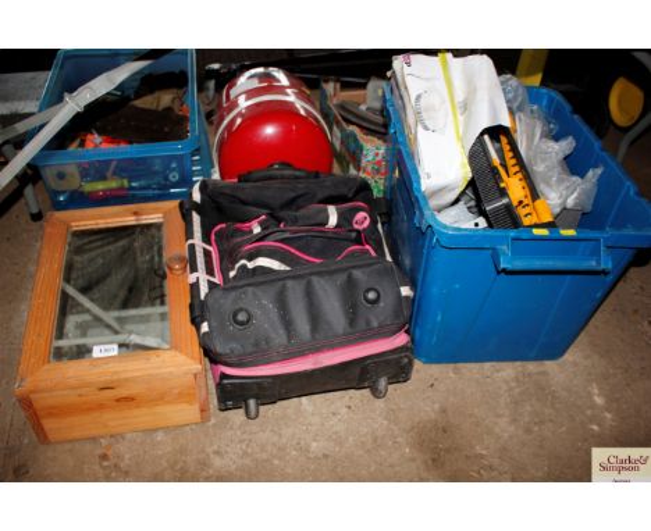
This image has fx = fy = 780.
| distance camera to the wooden cabinet frame | 4.6 feet |
| the yellow tool camera range | 4.8 feet |
| the plastic bag at x=547, y=154 depth | 5.2 feet |
| the plastic bag at x=547, y=154 → pixel x=241, y=141 length | 2.2 feet |
| farther object (the red plastic object | the black wheeled suitcase) | the red plastic object |
| closer to camera (pixel x=480, y=150 vs pixel x=22, y=241) | pixel x=480, y=150 |
| Euclidean distance the black wheeled suitcase at x=294, y=287 to the red plastic object at x=269, y=125 | 1.6 feet |
| pixel x=241, y=141 range from camera | 5.8 feet |
